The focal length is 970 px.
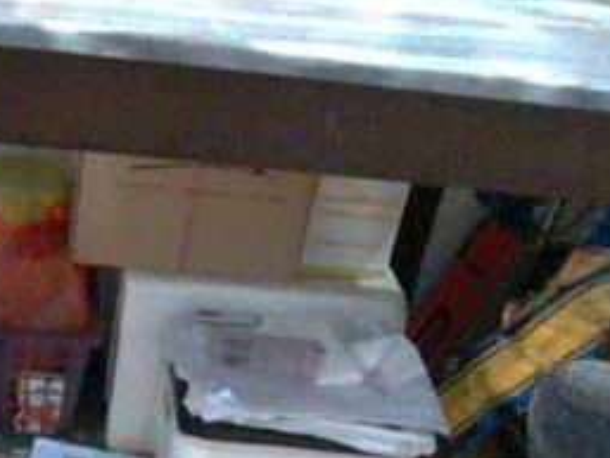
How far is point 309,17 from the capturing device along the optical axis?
0.790 m

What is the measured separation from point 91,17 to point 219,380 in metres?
0.550

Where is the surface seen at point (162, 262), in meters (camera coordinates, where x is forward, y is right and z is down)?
(1.259, -0.187, 0.043)

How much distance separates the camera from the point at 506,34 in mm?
864

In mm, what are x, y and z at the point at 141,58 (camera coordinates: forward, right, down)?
(661, -112, -115)

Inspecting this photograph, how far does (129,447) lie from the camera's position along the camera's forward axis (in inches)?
52.53

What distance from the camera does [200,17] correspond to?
28.53 inches

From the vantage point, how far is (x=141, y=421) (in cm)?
131.7

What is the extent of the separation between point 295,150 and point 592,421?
65.2 cm

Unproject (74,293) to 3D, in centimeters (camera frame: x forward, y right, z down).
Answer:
(128.7, -31.2, 8.6)

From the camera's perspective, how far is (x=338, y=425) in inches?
43.07

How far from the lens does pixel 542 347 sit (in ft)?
3.979

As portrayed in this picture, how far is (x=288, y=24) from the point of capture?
2.449 ft

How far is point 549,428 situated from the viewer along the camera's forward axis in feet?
0.337
